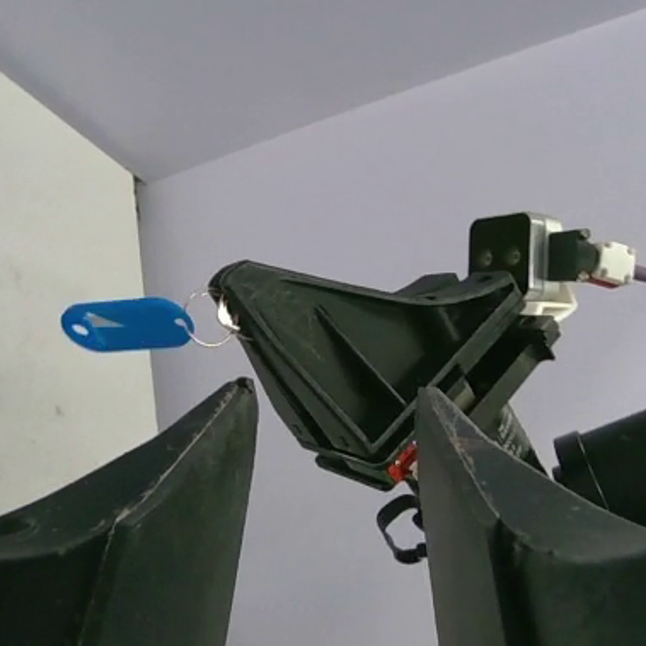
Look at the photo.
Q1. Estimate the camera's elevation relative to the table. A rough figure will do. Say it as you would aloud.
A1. Forty-six centimetres.

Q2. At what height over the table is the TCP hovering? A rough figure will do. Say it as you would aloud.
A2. Forty-two centimetres.

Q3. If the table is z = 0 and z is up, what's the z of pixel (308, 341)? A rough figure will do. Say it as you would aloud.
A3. Thirty-nine centimetres.

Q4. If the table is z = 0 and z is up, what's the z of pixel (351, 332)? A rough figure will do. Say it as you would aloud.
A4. Forty centimetres.

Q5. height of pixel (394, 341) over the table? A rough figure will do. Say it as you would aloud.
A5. Forty-one centimetres.

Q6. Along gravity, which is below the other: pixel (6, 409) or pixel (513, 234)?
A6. Pixel (6, 409).

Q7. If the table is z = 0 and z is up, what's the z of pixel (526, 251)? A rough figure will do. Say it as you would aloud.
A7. Forty-seven centimetres.

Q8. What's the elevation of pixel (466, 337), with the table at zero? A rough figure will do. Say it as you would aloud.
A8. Forty-four centimetres.

